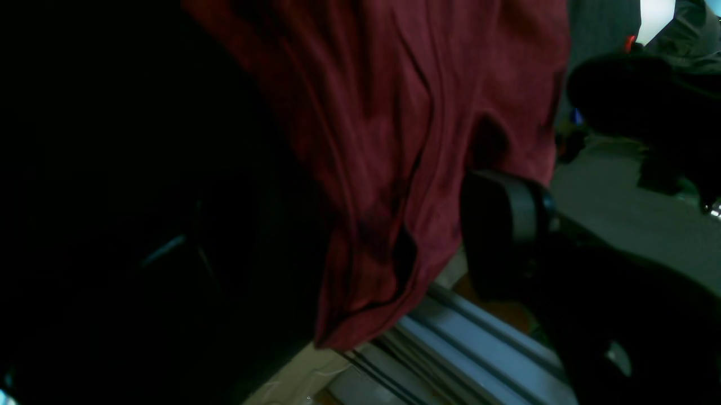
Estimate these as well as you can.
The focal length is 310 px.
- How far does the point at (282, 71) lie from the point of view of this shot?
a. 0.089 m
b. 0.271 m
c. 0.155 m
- a. 0.089 m
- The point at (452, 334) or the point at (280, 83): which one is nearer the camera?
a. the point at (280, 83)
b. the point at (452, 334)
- a. the point at (280, 83)
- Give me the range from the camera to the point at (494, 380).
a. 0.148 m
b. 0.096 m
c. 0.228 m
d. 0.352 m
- c. 0.228 m
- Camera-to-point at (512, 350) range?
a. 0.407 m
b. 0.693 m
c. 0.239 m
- c. 0.239 m
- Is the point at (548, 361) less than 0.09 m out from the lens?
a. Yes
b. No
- b. No
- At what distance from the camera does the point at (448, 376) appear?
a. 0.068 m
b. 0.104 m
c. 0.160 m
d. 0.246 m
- d. 0.246 m
